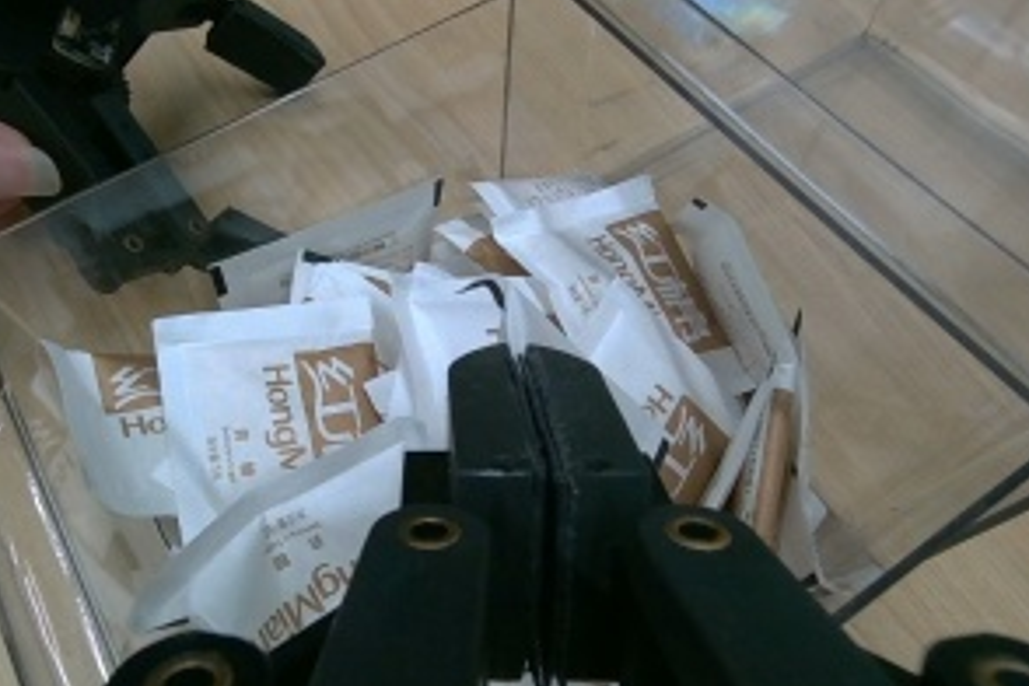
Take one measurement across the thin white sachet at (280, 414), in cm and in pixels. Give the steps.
Physical size ≈ 4.4 cm
Edges: (169, 428), (370, 404)
Apparent size = √((370 − 169)² + (428 − 404)²) = 202 px
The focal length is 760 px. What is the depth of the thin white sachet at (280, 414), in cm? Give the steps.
Distance = focal length × physical size ÷ apparent size = 760 × 4.4 ÷ 202 = 16.6 cm
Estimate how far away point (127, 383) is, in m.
0.178
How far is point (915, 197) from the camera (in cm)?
14.0
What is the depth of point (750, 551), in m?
0.069
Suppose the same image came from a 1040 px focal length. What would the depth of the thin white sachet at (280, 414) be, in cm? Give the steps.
Distance = focal length × physical size ÷ apparent size = 1040 × 4.4 ÷ 202 = 22.7 cm
